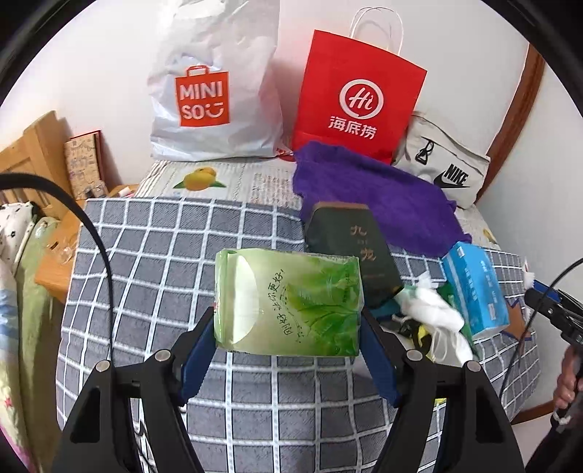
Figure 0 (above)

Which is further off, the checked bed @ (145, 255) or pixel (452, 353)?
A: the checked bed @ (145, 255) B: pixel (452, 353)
A
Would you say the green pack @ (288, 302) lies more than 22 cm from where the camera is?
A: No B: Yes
A
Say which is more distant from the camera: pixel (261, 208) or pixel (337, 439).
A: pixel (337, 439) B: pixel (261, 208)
B
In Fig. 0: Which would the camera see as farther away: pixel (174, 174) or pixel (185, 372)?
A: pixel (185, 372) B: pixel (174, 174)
B
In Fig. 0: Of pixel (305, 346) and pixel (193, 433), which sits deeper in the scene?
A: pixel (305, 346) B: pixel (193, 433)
B
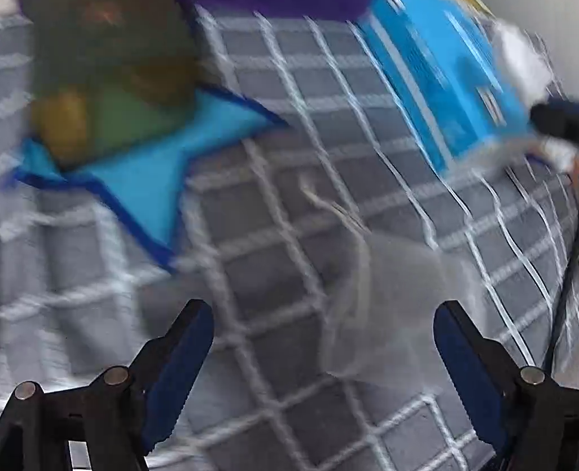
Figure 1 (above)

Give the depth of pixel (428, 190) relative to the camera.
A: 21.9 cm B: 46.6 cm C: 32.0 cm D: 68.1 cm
A
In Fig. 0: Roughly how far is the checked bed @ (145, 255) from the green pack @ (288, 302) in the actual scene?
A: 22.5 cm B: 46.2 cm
A
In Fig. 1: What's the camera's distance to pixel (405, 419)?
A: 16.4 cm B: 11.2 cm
A
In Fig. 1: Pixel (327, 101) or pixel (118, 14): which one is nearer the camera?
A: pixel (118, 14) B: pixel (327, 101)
A
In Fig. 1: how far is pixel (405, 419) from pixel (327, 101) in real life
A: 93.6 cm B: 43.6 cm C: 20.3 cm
C
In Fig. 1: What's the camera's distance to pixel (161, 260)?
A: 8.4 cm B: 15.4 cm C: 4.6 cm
B
